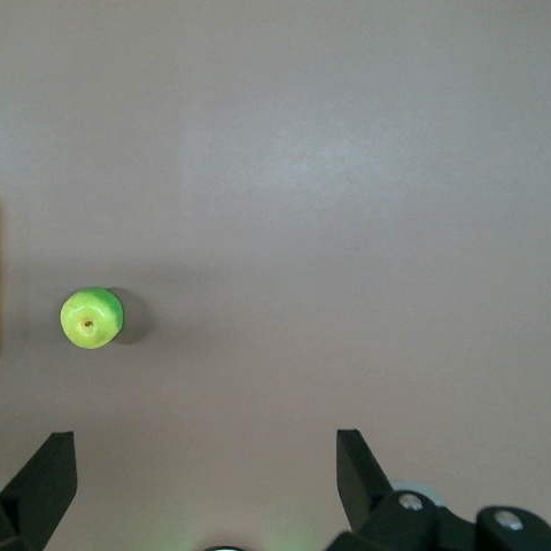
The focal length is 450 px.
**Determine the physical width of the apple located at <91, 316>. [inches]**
3.2 inches

